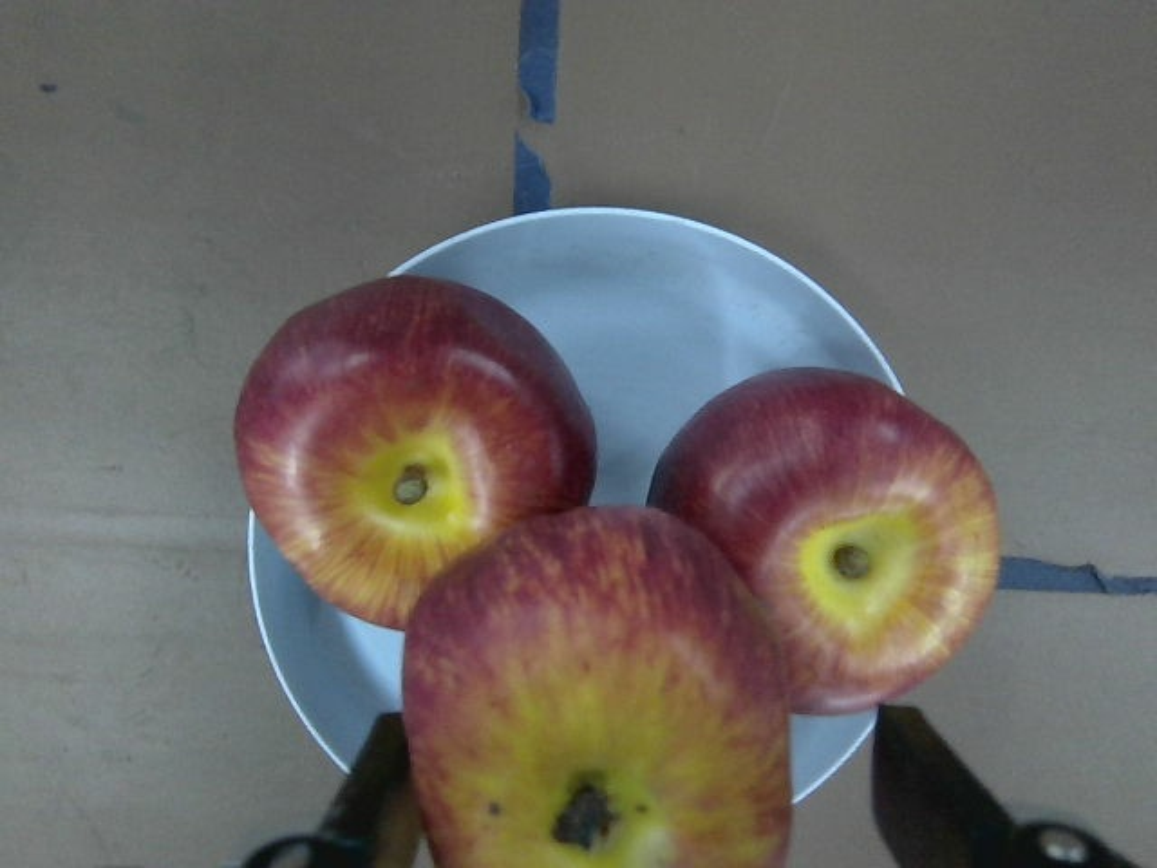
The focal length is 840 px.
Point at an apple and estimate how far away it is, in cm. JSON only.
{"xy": [597, 704], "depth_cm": 11.5}
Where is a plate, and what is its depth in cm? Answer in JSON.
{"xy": [664, 308], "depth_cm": 22.7}
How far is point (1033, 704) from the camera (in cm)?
25.7
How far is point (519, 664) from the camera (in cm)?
11.6
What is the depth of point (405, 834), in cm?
12.8
